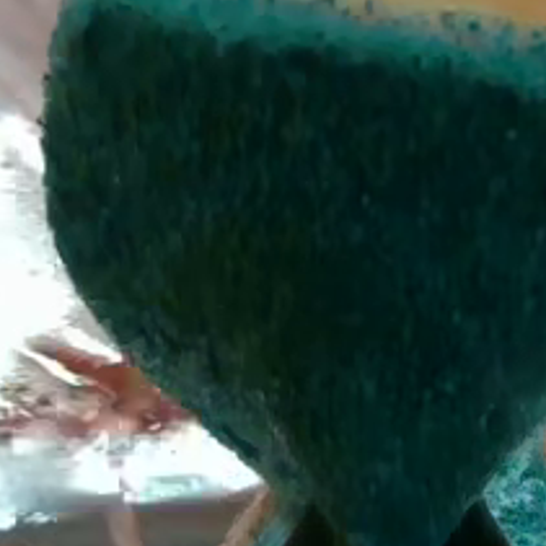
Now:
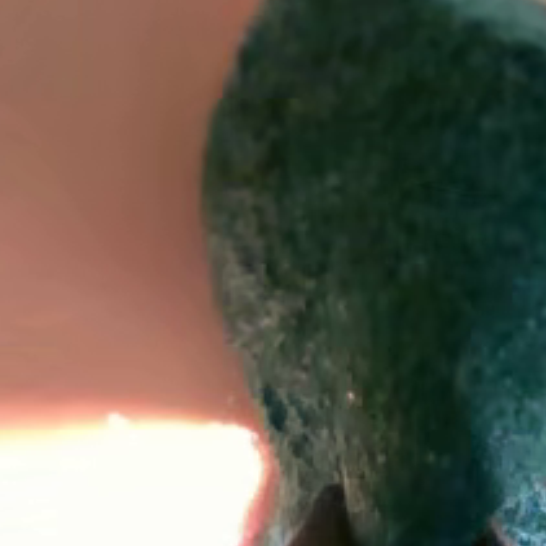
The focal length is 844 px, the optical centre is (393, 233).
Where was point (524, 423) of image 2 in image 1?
moved
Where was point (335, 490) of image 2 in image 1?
on the gripper
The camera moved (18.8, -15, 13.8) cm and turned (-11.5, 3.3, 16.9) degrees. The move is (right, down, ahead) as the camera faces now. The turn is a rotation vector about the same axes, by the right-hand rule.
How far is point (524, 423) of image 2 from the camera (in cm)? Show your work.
Same point in image 1: it moved, so can't triangulate
Estimated depth ≈ 9.8 cm
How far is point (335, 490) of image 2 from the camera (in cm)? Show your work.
Same point in image 1: it moves with the camera, so can't triangulate
Estimated depth ≈ 8.9 cm
